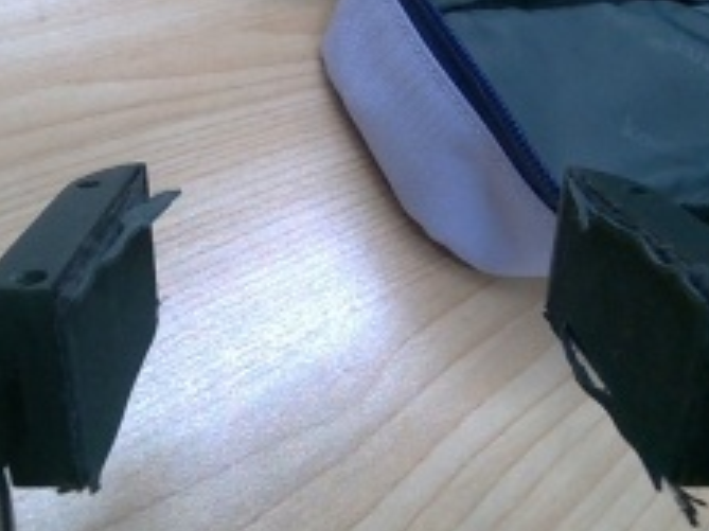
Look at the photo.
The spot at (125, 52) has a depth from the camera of 19.1 cm.
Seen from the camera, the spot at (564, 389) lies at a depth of 17.7 cm.
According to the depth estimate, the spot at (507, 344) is 17.9 cm from the camera.
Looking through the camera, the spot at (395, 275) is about 18.0 cm away.
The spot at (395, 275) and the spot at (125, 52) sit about 10.0 cm from each other.
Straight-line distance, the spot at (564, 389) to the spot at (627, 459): 2.1 cm.
